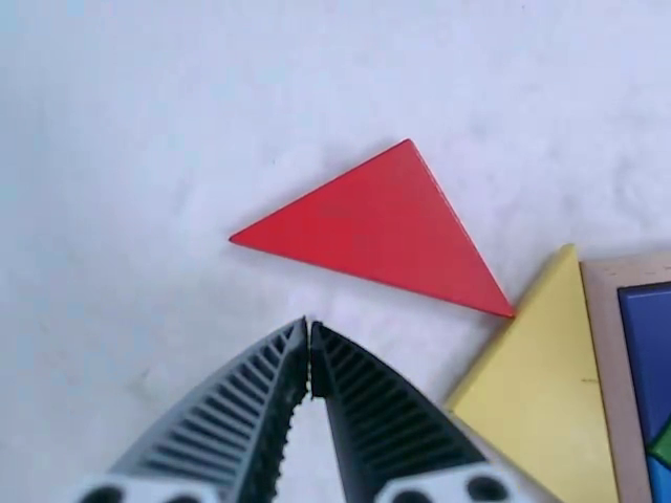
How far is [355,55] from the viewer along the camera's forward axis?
168mm

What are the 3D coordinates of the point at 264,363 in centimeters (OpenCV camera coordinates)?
(-1.6, 2.4, 10.6)

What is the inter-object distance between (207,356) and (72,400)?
0.147ft

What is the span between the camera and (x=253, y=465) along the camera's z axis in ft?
0.271

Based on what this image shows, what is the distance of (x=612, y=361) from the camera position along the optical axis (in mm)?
153

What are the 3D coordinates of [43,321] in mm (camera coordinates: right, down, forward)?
(-96, 22, 156)

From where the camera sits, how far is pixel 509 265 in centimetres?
16.1

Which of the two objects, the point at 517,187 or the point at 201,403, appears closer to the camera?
the point at 201,403

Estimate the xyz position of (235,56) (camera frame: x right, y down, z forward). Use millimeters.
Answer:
(-35, -69, 167)

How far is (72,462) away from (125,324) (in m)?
0.046

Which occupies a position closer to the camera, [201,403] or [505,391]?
[201,403]

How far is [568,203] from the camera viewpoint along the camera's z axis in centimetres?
16.4

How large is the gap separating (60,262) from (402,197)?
4.53 inches

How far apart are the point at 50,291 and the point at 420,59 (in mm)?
149

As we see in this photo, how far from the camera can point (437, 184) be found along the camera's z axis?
156 millimetres

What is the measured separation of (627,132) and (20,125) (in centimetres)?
21.1

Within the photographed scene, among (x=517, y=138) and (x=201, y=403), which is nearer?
(x=201, y=403)

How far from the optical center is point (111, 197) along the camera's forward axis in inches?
6.32

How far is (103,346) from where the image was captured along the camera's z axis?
15.5 centimetres

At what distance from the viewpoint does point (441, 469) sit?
0.264 ft
